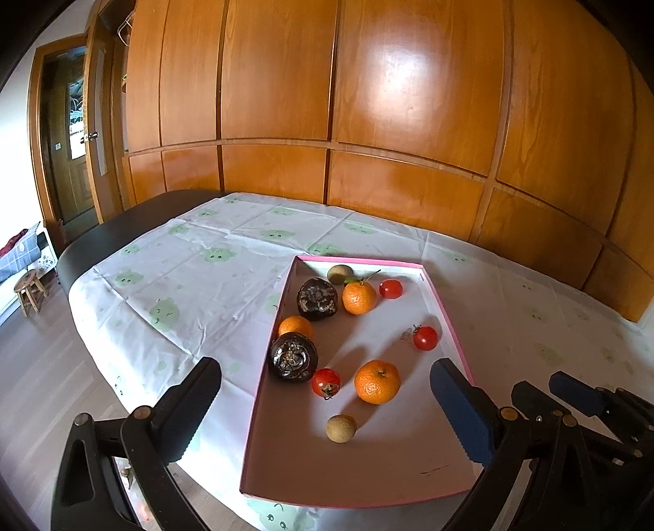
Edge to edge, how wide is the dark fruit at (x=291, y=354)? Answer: about 4 cm
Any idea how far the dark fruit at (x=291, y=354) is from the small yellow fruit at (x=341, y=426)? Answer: about 7 cm
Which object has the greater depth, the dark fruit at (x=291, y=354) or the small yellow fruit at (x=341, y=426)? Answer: the dark fruit
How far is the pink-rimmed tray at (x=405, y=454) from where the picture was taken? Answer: about 17 cm
